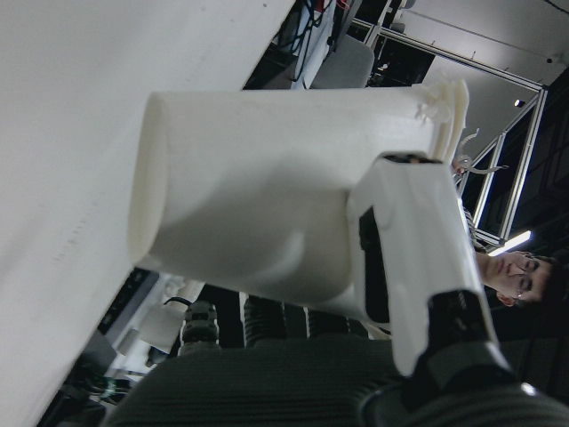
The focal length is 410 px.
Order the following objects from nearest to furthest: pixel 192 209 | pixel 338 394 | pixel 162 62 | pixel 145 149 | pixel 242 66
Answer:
pixel 338 394
pixel 192 209
pixel 145 149
pixel 162 62
pixel 242 66

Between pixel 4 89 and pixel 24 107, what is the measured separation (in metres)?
0.02

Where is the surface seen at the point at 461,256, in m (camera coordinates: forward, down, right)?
(0.100, 0.010, 0.043)

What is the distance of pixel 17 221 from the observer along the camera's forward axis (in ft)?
0.85

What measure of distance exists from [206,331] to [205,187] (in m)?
0.07

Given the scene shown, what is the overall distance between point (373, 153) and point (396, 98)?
0.04 metres

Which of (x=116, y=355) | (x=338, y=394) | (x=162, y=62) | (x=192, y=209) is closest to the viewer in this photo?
(x=338, y=394)

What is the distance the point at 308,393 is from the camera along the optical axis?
0.325 feet

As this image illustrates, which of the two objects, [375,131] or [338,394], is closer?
[338,394]

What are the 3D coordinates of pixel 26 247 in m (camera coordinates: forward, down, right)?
(0.277, 0.021, -0.175)

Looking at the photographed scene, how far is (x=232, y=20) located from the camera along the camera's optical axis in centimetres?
43.4

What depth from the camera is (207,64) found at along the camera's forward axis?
42.1 cm

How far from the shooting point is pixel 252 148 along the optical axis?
15.8 cm

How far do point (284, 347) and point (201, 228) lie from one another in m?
0.06

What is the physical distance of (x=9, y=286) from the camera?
277 millimetres

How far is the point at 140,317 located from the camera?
74.4cm

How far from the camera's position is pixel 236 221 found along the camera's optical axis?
0.509 ft

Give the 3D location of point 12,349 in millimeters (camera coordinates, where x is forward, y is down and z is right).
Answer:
(307, 99, -205)

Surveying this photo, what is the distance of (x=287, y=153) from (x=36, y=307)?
0.864ft

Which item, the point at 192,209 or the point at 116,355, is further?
the point at 116,355

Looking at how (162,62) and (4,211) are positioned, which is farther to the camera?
(162,62)

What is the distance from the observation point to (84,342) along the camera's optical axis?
40.8cm

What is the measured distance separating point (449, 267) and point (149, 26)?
29.4 cm
